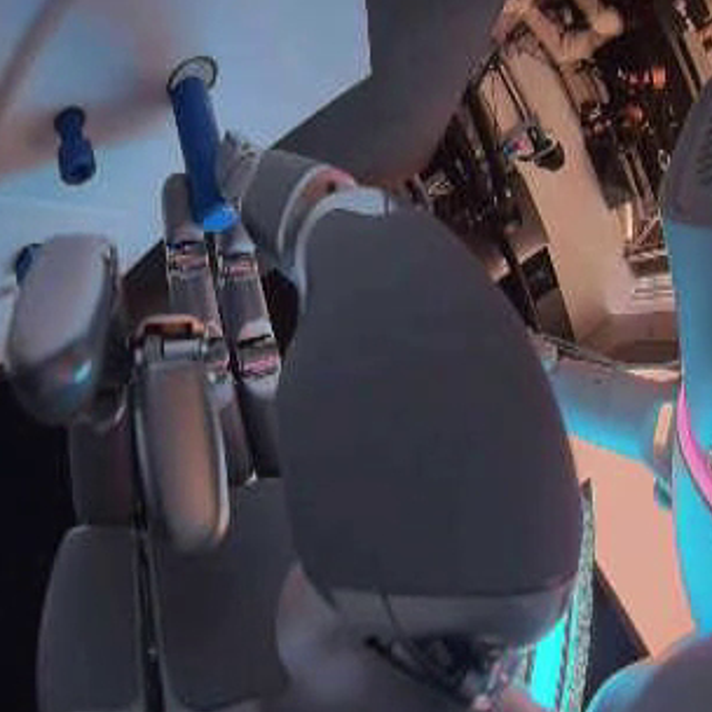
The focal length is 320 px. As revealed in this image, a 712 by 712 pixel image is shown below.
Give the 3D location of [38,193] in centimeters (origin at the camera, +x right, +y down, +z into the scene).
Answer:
(-13.5, -5.1, 8.3)

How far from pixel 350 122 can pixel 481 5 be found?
0.439ft

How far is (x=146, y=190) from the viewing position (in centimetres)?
14.4

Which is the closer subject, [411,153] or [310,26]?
[310,26]

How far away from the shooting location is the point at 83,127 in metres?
0.07

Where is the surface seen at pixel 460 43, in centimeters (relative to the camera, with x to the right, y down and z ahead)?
(9.6, -20.2, 20.5)

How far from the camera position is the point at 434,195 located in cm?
118.5

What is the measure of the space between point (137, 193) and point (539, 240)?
1472 millimetres

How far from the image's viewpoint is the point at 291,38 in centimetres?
11.3

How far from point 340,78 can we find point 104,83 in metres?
0.14

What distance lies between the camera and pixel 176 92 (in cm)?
9.1

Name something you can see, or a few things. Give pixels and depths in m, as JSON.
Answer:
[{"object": "blue peg", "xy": [197, 141], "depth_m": 0.102}]

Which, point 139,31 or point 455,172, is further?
point 455,172

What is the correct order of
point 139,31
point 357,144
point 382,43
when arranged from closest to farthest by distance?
point 139,31
point 382,43
point 357,144

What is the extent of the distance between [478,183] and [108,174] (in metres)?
0.57

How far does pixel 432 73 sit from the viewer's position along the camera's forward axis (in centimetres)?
23.2

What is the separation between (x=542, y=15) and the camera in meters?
1.43

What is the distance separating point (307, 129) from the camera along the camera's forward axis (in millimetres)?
207
